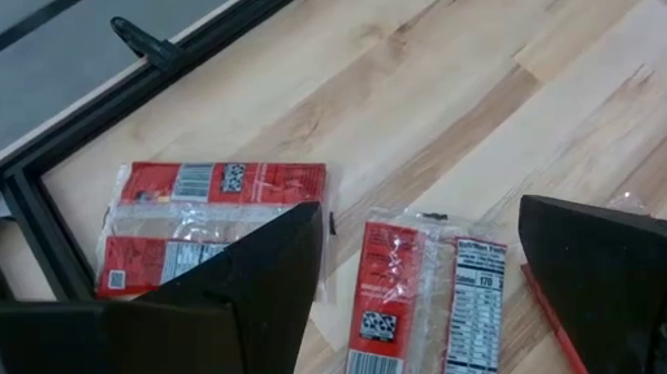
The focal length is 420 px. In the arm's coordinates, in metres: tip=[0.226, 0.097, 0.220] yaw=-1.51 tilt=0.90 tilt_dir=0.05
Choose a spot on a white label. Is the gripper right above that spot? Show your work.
White label: at (479, 261)
Where the gripper would land: (393, 326)
Gap right in the picture ~ 0.060 m
Gap up in the picture ~ 0.041 m
Picture right, in the arm's axes = (cos(yaw), sin(yaw)) = (cos(-1.51), sin(-1.51)) = (0.061, -0.998)
Picture up, in the arm's axes = (-sin(yaw), cos(yaw)) = (0.998, 0.061)
Move = gap right * picture right + gap up * picture up = 0.060 * (0.061, -0.998) + 0.041 * (0.998, 0.061) = (0.045, -0.057) m
Target = tip + move = (0.226, 0.097) + (0.045, -0.057) = (0.271, 0.040) m
Length of the move = sqrt(0.045**2 + (-0.057)**2) = 0.073 m
Lined up (within 0.02 m)? 0.073 >= 0.02, so no
